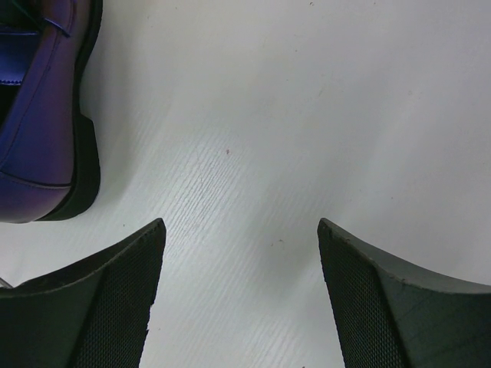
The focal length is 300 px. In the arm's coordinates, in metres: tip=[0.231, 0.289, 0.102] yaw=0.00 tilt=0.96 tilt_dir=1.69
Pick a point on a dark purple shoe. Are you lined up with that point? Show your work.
Dark purple shoe: at (50, 172)
Spot straight below the gripper: (260, 219)
Offset right in the image ≈ -0.145 m
Offset up in the image ≈ 0.035 m
Image right, in the arm's axes = (cos(yaw), sin(yaw)) = (cos(0.00), sin(0.00)) = (1.000, 0.000)
Image up, in the arm's axes = (-sin(yaw), cos(yaw)) = (0.000, 1.000)
Move = offset right × image right + offset up × image up = -0.145 × (1.000, 0.000) + 0.035 × (0.000, 1.000) = (-0.145, 0.035) m
Goal = tip + move = (0.231, 0.289) + (-0.145, 0.035) = (0.086, 0.324) m
Distance to move = √((-0.145)² + 0.035²) = 0.149 m
Lined up (within 0.02 m)? 0.149 ≥ 0.02, so no
